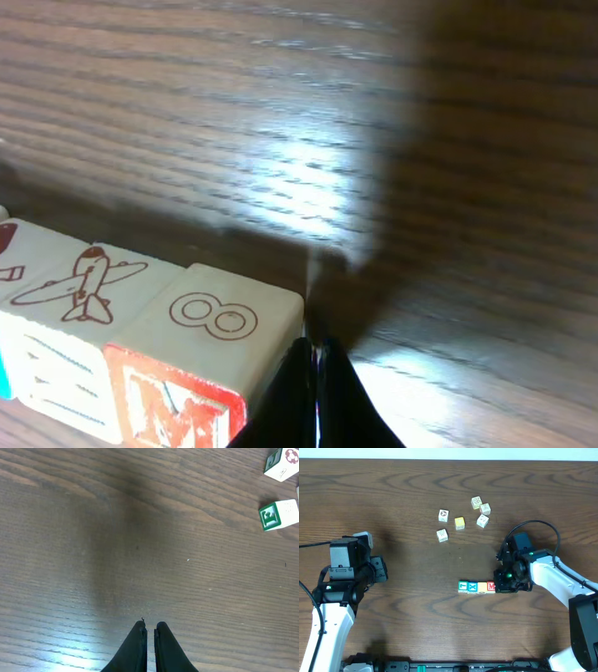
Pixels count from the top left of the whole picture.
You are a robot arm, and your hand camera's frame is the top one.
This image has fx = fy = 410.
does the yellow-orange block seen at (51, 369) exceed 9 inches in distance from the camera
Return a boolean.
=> False
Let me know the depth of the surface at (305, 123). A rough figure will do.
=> 3 inches.
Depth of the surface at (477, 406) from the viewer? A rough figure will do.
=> 4 inches.
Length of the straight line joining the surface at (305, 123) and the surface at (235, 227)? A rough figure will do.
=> 1 inch.
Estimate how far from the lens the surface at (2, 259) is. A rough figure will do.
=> 4 inches.
